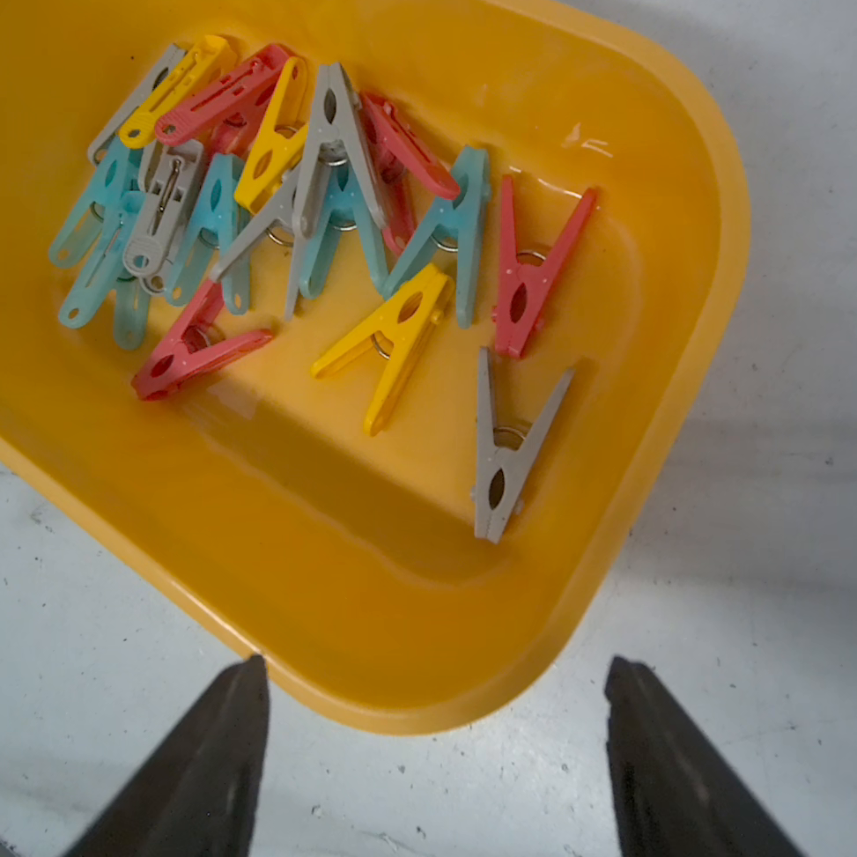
Q: Please estimate how far the yellow box at <291, 525> lies ahead of the gripper tips along its pointing axis. (Unit: centimetres) Return JSON.
A: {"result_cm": 9.3}
Q: Could you work out how far sideways the hand has to go to line up with the yellow box at <291, 525>, in centimetres? Return JSON. Positive means left.
A: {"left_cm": 5.2}
